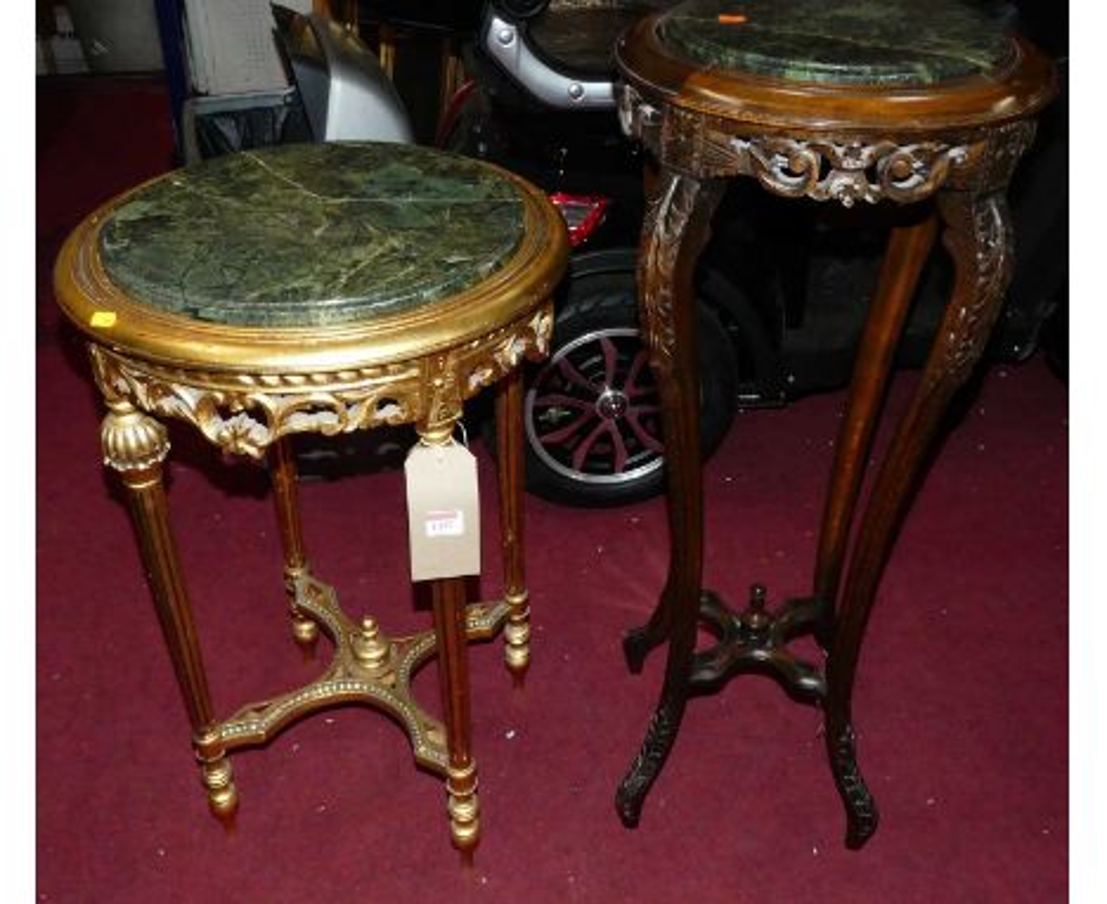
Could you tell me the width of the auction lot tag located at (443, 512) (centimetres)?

Around 7 cm across.

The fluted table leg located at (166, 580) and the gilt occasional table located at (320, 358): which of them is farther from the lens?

The fluted table leg is further.

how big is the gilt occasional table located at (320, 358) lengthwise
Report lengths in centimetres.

Somewhere around 69 cm.

